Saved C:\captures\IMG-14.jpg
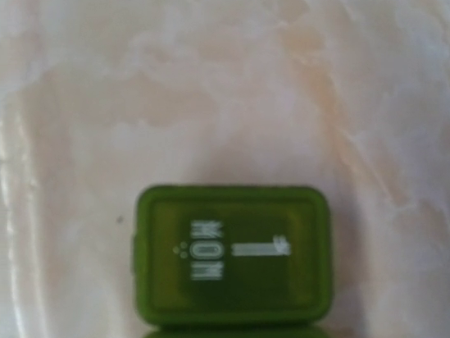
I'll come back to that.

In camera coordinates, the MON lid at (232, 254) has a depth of 83 mm.
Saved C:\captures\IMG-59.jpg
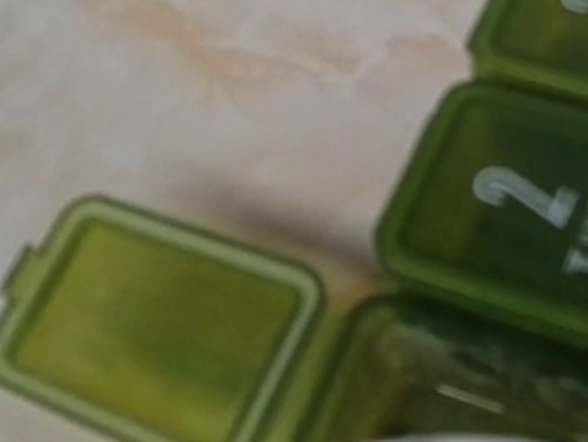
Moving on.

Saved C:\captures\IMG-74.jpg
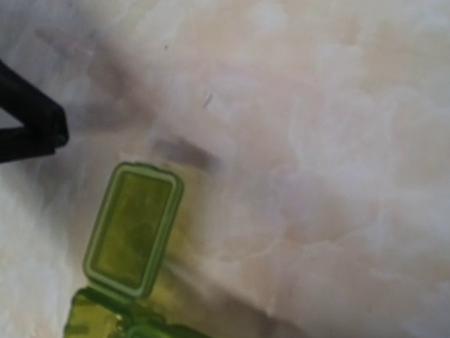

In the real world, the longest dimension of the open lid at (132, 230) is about 41 mm.
